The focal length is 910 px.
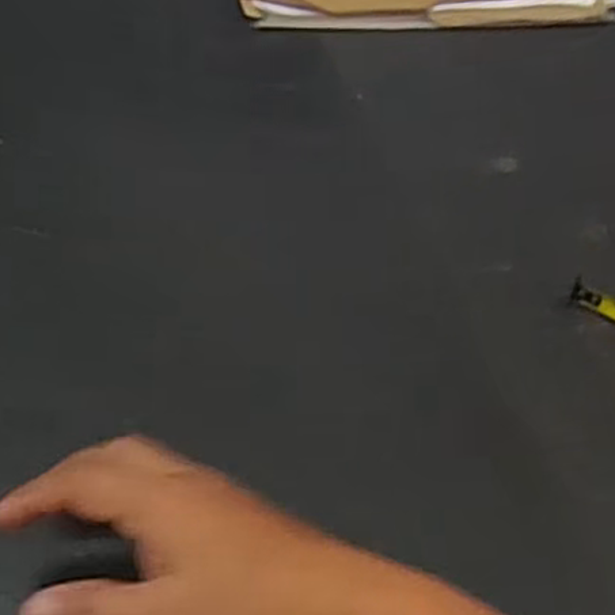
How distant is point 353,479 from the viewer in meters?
0.444

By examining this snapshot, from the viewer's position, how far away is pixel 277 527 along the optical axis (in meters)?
0.324

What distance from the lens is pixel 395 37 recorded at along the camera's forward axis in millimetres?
686

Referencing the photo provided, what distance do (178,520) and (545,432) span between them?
0.690 feet

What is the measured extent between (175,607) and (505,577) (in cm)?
17.3

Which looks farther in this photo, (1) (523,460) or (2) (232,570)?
(1) (523,460)

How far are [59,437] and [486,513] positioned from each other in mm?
204

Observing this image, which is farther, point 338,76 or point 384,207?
point 338,76

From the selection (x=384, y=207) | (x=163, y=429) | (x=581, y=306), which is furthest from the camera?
(x=384, y=207)

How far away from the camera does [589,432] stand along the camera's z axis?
45.7 centimetres

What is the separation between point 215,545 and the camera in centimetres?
32.0

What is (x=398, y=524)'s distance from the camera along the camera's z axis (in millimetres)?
432

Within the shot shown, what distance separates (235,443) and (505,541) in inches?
5.31

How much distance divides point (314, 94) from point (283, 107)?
28 mm

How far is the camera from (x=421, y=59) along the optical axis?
673 millimetres

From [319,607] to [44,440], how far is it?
181 millimetres

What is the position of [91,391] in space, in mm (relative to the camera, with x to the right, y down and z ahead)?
(-106, 41, 450)

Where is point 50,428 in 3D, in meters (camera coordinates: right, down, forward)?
(-0.121, 0.057, 0.434)

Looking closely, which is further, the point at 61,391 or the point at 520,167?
the point at 520,167

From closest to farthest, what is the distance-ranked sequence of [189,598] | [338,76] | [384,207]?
[189,598] → [384,207] → [338,76]

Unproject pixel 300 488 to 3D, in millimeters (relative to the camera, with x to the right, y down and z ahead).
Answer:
(-3, 86, 440)

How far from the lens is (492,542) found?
16.81 inches

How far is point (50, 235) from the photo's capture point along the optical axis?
513 millimetres
